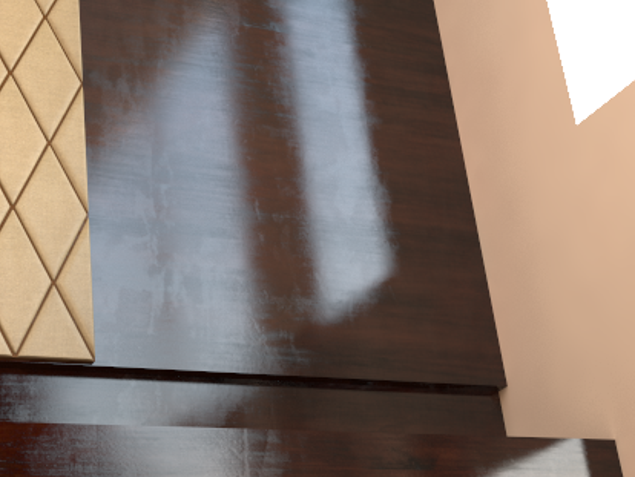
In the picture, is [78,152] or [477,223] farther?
[477,223]

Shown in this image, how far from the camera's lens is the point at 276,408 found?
212 inches

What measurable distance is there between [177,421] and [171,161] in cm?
107

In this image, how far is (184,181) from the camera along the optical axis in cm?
554

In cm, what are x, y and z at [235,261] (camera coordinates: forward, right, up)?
(549, -33, -9)

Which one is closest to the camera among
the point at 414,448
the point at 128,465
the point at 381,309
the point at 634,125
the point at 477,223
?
the point at 128,465

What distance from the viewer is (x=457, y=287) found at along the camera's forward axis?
5.98 metres

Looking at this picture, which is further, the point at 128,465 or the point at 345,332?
the point at 345,332

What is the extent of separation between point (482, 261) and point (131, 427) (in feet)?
7.46

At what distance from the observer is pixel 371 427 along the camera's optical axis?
5553mm

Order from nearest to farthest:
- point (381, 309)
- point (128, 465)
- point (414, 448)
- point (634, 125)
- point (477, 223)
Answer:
point (128, 465) < point (414, 448) < point (634, 125) < point (381, 309) < point (477, 223)

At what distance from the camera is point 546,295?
5693 mm

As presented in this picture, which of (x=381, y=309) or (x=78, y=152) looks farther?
(x=381, y=309)

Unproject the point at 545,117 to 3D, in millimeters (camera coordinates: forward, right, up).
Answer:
(5805, 977, 520)

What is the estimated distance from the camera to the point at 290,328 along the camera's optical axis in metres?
5.48

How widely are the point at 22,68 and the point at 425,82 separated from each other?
6.53ft

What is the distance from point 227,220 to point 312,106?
0.77 meters

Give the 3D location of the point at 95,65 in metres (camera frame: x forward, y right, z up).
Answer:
(5.57, -0.91, 0.71)

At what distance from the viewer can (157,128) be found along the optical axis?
5584mm

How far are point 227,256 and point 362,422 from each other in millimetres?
861

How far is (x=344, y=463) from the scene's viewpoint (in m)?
4.64

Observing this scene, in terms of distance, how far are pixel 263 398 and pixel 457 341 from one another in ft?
3.16

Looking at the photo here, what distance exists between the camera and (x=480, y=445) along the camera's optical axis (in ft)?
16.2
